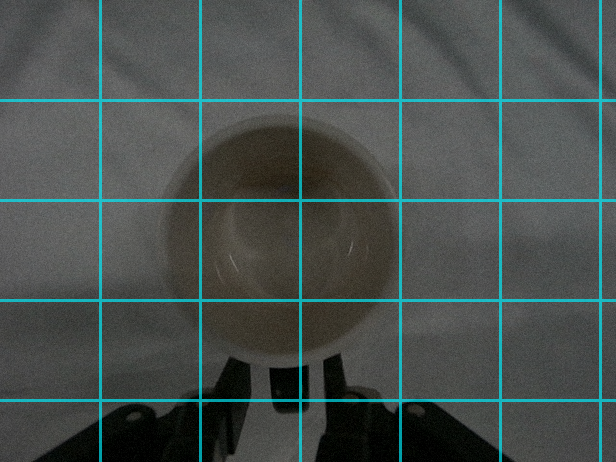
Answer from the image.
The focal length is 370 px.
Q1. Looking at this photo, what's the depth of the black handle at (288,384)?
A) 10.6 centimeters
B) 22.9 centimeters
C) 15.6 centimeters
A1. C) 15.6 centimeters

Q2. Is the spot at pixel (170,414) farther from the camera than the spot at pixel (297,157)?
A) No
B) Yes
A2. A) No

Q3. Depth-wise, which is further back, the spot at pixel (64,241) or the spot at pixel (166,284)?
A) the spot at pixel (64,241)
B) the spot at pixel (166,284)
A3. A) the spot at pixel (64,241)

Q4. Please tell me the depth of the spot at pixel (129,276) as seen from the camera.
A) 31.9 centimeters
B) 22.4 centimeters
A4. B) 22.4 centimeters

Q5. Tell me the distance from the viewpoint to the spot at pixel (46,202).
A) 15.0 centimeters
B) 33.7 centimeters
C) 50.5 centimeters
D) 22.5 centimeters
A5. D) 22.5 centimeters

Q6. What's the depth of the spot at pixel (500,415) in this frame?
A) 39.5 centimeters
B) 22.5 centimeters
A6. B) 22.5 centimeters

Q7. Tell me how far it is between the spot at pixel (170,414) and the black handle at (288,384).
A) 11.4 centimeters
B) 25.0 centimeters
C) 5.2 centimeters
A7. C) 5.2 centimeters

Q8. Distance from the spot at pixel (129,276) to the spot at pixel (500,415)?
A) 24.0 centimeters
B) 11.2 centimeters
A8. A) 24.0 centimeters

